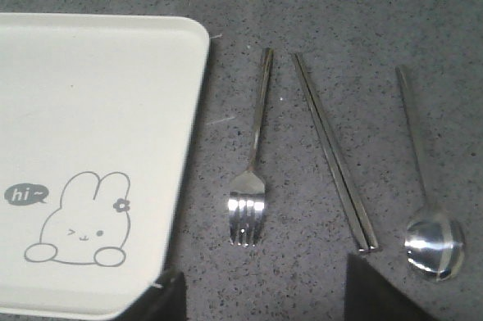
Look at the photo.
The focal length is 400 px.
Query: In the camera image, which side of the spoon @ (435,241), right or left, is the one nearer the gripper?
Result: Left
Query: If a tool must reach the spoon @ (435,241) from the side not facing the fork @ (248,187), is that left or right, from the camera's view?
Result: Right
